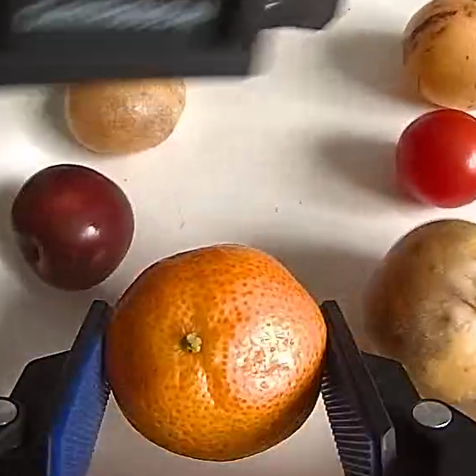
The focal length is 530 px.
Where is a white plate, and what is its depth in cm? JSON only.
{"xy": [278, 160], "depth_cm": 18.5}
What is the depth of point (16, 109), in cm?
20.6
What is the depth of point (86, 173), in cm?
15.8
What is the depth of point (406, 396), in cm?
7.9
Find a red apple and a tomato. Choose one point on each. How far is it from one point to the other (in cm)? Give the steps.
Red apple: at (70, 218), depth: about 14.9 cm
Tomato: at (443, 160), depth: about 14.1 cm
Difference across the image: about 10.9 cm
Depth difference = 14.9 - 14.1 = 0.8 cm
Distance = sqrt(difference across the image^2 + depth difference^2) = sqrt(10.9^2 + 0.8^2) = 10.9 cm
